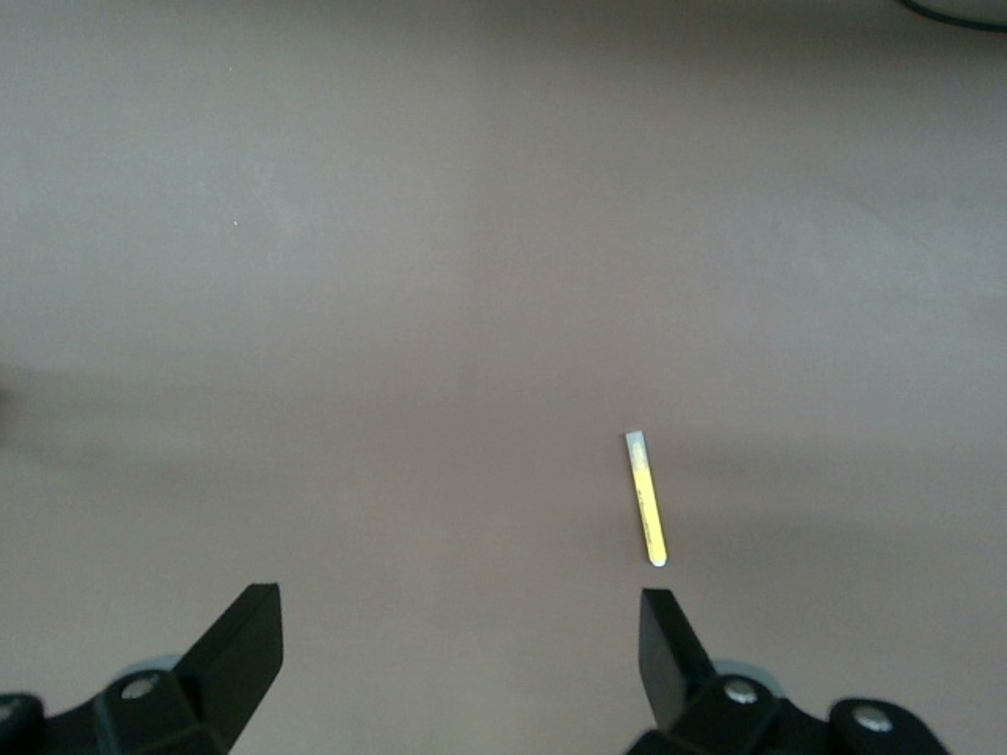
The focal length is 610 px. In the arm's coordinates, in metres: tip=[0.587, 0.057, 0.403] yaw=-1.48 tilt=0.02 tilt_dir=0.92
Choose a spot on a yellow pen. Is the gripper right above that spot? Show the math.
Yellow pen: pixel (645, 502)
Going straight down, the gripper lands at: (498, 399)
Gap right in the image ≈ 0.139 m
Gap up in the image ≈ -0.100 m
Image right, in the arm's axes = (cos(yaw), sin(yaw)) = (cos(-1.48), sin(-1.48)) = (0.091, -0.996)
Image up, in the arm's axes = (-sin(yaw), cos(yaw)) = (0.996, 0.091)
Move = gap right * image right + gap up * image up = 0.139 * (0.091, -0.996) + (-0.100) * (0.996, 0.091) = (-0.087, -0.148) m
New position = tip + move = (0.587, 0.057) + (-0.087, -0.148) = (0.500, -0.091) m
Distance to move = sqrt((-0.087)^2 + (-0.148)^2) = 0.172 m
Lined up (within 0.02 m)? 0.172 >= 0.02, so no
